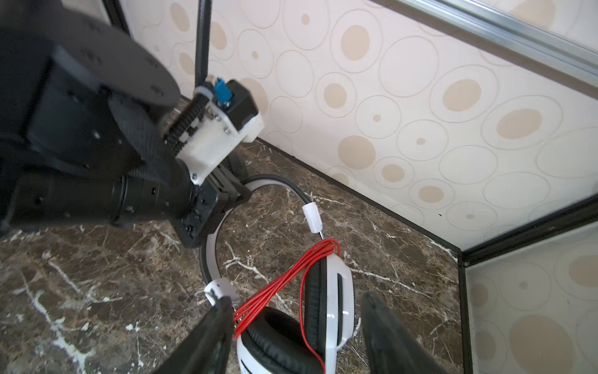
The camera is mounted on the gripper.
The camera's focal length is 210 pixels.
The actual distance between the spot at (105, 31) and the spot at (279, 32) is close to 17.2 inches.
The distance between the camera and the spot at (279, 32) comes out to 18.4 inches.
From where the picture was taken, the spot at (358, 354) is about 15.8 inches away.
Relative to the camera, the spot at (105, 31) sits at a depth of 4.2 inches.
The distance between the camera and the spot at (508, 288) comes out to 19.4 inches.
